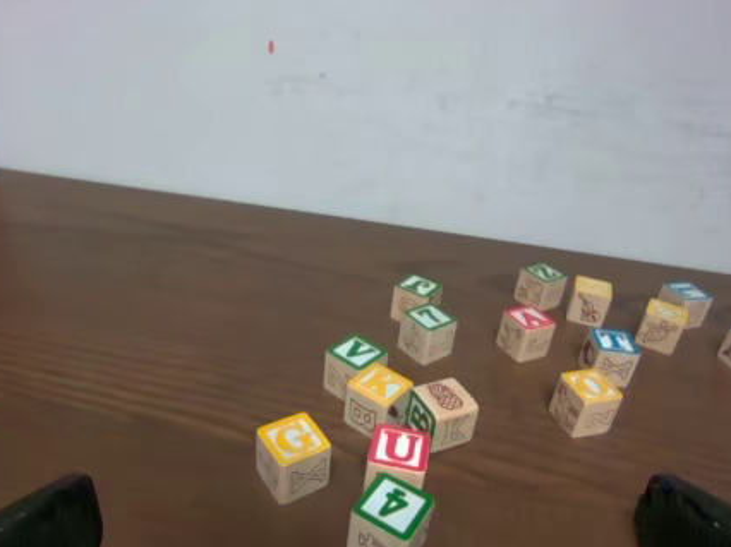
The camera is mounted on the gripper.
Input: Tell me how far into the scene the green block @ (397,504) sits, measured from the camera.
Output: Seen from the camera, the green block @ (397,504) lies at a depth of 10.3 inches.
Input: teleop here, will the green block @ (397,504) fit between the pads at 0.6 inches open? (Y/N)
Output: N
